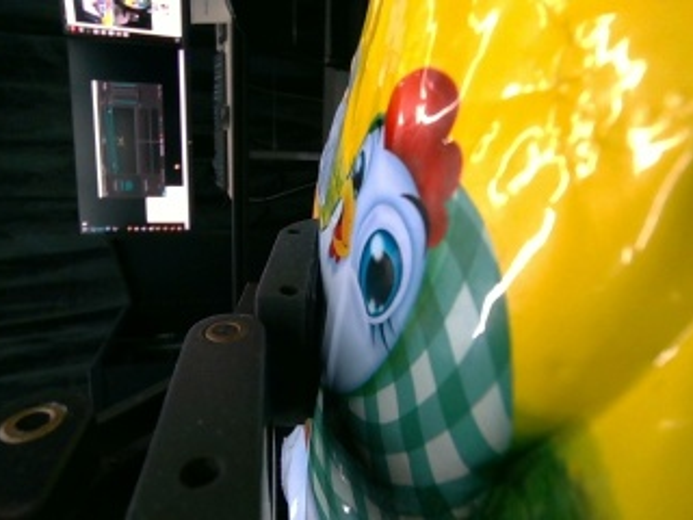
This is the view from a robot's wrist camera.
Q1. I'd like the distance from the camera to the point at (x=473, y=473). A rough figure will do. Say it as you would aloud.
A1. six centimetres

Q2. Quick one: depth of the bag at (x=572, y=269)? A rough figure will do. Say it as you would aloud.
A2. five centimetres

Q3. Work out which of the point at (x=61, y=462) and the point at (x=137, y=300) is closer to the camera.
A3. the point at (x=61, y=462)

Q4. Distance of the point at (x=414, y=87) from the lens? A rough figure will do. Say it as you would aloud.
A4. seven centimetres

